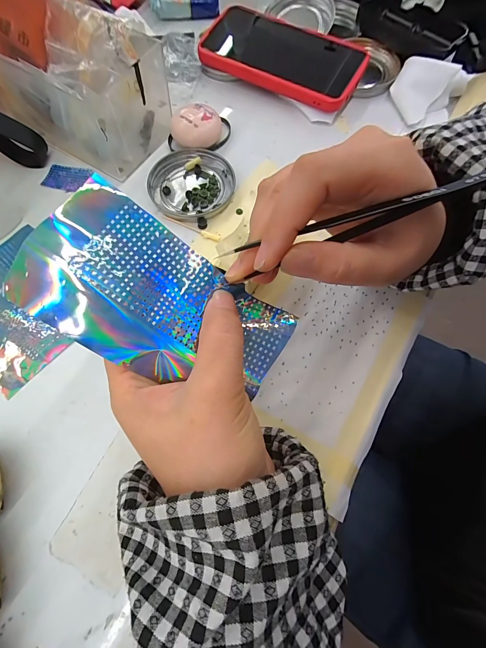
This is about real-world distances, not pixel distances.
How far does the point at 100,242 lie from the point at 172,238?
35mm

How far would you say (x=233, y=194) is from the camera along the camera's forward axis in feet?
0.930

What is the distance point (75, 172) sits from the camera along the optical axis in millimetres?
286

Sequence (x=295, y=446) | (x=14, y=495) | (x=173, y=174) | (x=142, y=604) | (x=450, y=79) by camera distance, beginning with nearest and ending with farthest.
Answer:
(x=142, y=604), (x=295, y=446), (x=14, y=495), (x=173, y=174), (x=450, y=79)

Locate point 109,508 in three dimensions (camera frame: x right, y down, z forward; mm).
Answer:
(-90, 125, 181)

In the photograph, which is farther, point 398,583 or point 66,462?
point 398,583

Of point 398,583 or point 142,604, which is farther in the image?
point 398,583

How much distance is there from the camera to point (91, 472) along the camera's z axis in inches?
7.36

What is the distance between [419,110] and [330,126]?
93 millimetres

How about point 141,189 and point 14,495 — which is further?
point 141,189

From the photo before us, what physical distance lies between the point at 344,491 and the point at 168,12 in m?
0.544

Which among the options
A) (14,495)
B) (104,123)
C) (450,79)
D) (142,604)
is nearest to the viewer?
(142,604)

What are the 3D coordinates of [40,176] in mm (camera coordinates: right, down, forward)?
(-203, -145, 287)

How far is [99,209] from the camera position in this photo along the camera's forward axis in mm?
136

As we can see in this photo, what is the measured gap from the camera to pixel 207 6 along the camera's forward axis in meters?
0.376

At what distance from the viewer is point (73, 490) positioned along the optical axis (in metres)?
0.183

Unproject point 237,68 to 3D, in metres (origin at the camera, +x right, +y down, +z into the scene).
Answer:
(-0.008, -0.260, 0.320)

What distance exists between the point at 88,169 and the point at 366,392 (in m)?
0.322

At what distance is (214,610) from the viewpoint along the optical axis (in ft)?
0.292

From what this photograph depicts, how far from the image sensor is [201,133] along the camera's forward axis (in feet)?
1.034

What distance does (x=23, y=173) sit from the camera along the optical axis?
286 mm

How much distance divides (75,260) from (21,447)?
0.156 metres

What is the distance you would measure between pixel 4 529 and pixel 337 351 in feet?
0.862
